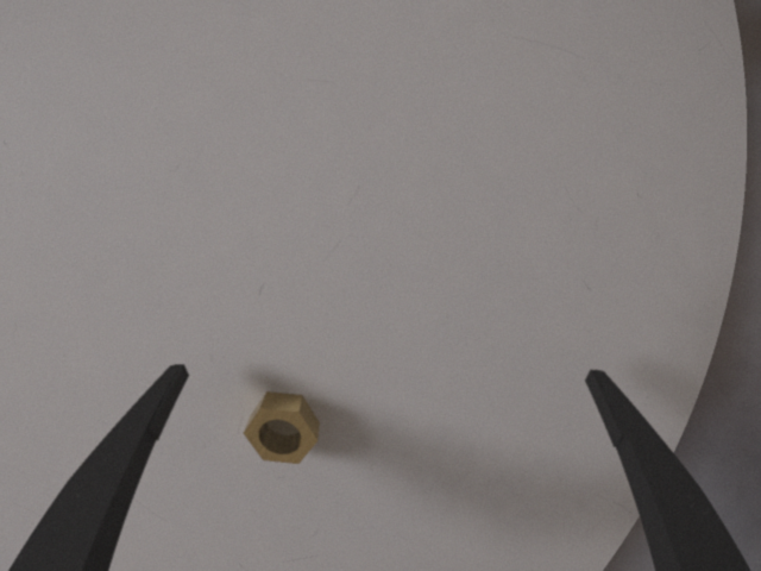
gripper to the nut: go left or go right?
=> left
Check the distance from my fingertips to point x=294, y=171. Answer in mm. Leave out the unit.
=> 59
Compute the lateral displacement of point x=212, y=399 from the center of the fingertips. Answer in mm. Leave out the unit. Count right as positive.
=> -55
